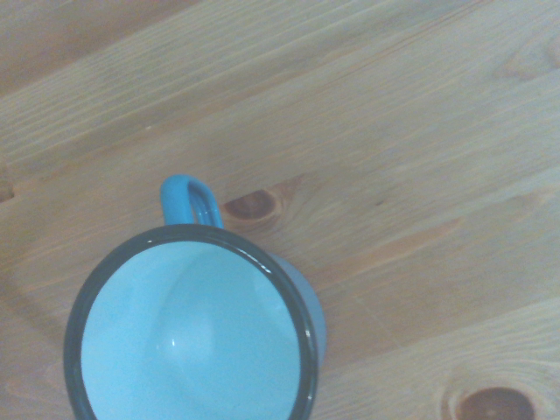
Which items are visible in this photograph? A mug with a handle is visible on a wooden surface that has knots in its grain.
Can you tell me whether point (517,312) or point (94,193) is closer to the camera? point (517,312)
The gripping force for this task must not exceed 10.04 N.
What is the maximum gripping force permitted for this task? The maximum permitted gripping force is 10.04 N.
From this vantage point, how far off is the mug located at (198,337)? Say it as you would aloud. twenty-five centimetres
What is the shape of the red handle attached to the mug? The handle is not red; it is a blue, looped handle.
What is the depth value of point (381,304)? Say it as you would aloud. twenty-five centimetres
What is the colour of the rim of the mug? The rim of the mug is dark grey.
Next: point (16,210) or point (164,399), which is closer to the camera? point (164,399)
